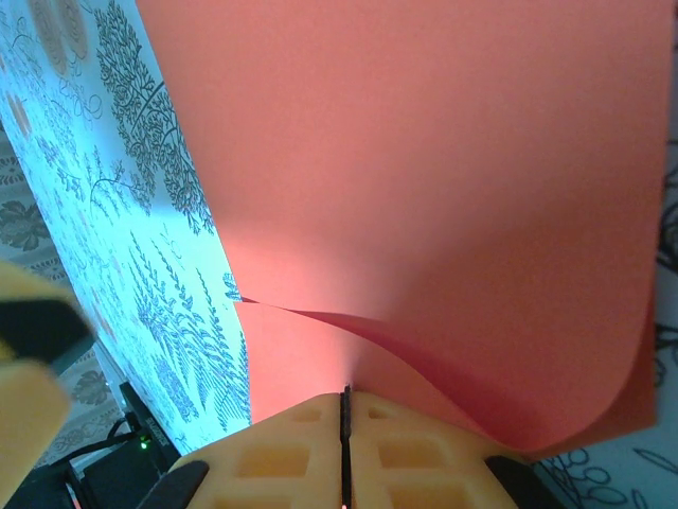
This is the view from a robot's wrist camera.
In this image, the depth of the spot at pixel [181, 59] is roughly 9.7 cm.
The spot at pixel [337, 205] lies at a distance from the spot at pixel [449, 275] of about 2.4 cm.
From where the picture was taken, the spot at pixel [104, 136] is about 16.8 cm away.
